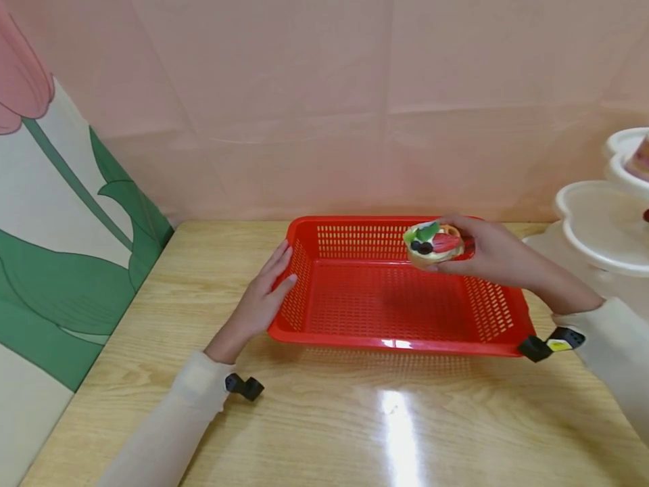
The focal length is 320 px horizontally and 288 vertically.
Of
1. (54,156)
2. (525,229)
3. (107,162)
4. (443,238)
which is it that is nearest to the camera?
(443,238)

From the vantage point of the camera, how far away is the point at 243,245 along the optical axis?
2.299 feet

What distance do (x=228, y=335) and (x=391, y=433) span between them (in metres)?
0.258

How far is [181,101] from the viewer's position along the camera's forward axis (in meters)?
0.500

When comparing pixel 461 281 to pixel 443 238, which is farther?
pixel 461 281

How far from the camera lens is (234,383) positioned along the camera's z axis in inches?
15.96

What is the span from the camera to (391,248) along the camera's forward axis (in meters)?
0.630

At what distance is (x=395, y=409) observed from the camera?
0.447 m

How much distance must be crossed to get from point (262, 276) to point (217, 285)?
0.201 metres

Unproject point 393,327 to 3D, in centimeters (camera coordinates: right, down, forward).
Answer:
(11.2, 15.4, 53.2)

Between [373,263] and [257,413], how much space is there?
0.348 meters

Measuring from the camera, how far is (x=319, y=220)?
0.586 meters

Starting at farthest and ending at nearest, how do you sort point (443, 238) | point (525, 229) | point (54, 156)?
point (525, 229), point (54, 156), point (443, 238)

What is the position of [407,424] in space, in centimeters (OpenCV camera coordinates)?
(11.0, 26.8, 43.3)

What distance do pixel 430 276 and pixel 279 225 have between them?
1.169 feet

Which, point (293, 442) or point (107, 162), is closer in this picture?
point (293, 442)

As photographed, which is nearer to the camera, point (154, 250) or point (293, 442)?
point (293, 442)

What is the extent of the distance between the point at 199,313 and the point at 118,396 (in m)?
0.178

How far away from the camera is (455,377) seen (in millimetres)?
476

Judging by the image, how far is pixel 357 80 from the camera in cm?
46.4

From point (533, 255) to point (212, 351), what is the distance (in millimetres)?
398

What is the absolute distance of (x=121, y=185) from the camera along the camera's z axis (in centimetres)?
58.5

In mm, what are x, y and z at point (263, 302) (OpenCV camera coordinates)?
(-83, 90, 438)
